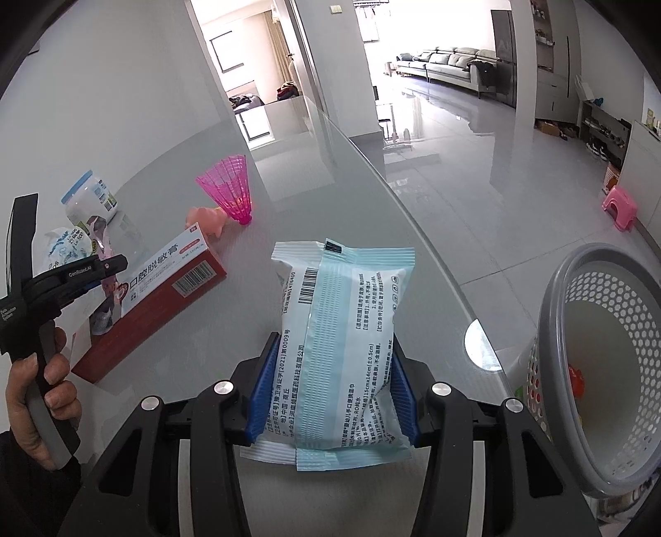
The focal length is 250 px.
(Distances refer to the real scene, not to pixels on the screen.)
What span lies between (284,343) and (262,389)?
2.3cm

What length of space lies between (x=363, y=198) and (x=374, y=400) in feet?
0.644

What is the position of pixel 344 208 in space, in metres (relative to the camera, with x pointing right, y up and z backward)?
(0.012, 0.069, -0.234)

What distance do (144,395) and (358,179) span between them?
29.9 centimetres

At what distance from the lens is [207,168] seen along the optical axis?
0.427 m

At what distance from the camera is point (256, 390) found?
7.5 cm

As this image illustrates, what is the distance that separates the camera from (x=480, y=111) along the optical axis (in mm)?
2351

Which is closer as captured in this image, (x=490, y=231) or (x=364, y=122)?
(x=490, y=231)

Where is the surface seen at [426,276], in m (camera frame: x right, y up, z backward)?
(0.066, 0.003, -0.168)

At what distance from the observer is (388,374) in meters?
0.095

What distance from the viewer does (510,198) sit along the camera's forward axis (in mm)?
1266

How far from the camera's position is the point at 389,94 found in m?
3.250

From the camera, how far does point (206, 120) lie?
5.181ft

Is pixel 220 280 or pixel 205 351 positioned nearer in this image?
pixel 205 351

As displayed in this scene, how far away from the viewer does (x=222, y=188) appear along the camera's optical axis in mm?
207

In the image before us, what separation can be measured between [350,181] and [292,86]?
12.715ft

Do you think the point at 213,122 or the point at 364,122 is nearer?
the point at 213,122

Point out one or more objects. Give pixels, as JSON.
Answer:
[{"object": "grey perforated basket", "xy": [554, 314]}]
